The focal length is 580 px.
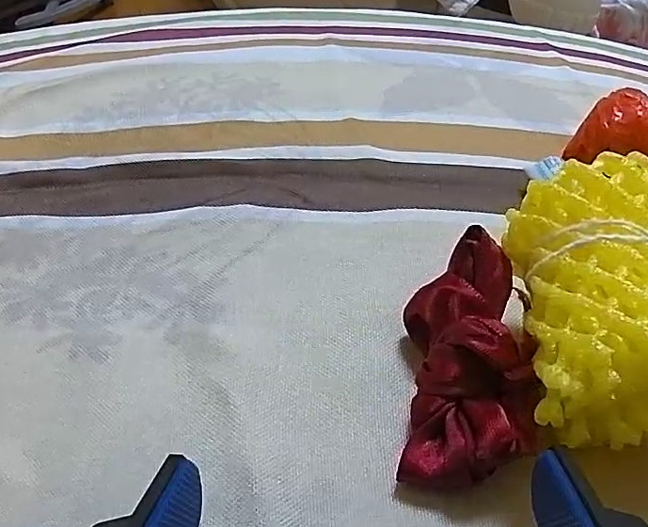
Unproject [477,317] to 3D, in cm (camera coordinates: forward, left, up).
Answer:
(13.8, -3.8, -1.3)

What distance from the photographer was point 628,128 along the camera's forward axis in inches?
6.88

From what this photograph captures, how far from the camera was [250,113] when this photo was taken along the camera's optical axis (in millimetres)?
239

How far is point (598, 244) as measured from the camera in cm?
12.0

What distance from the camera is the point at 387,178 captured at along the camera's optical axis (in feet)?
0.679

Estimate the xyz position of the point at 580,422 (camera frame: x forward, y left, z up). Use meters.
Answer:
(0.112, -0.055, -0.034)

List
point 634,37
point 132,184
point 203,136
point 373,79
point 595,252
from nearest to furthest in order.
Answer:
point 595,252 < point 132,184 < point 203,136 < point 373,79 < point 634,37

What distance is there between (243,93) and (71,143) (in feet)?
0.259

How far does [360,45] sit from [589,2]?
1.048ft

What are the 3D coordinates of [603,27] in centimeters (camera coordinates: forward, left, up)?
(55.7, -30.7, 27.3)

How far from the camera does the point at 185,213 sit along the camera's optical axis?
191 millimetres

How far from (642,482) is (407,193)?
12.3 cm

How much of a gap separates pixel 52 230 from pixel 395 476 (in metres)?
0.141

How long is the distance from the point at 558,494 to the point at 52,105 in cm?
26.0

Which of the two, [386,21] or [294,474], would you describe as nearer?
[294,474]

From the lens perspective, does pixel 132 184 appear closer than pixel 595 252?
No

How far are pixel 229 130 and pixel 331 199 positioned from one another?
0.060 metres

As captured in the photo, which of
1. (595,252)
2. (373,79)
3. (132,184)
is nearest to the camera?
(595,252)

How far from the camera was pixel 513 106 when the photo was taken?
25.4 cm

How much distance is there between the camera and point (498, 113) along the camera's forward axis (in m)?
0.247

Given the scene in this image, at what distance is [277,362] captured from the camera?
150 mm

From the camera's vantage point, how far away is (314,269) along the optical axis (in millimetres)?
174

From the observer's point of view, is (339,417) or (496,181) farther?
(496,181)
